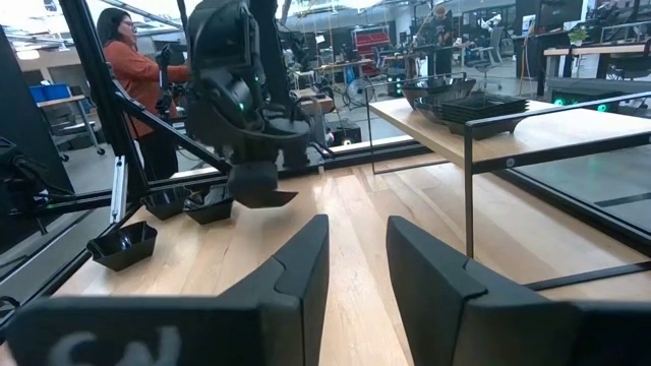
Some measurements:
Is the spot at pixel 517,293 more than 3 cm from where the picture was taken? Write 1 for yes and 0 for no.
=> 1
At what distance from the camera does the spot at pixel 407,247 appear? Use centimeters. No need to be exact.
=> 9 cm
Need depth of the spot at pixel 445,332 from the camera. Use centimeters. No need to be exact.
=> 7 cm
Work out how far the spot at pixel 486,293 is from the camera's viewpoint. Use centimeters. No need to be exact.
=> 6 cm
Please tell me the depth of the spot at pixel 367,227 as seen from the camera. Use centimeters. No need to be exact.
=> 51 cm
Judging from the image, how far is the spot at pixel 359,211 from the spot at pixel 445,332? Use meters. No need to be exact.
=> 0.49 m
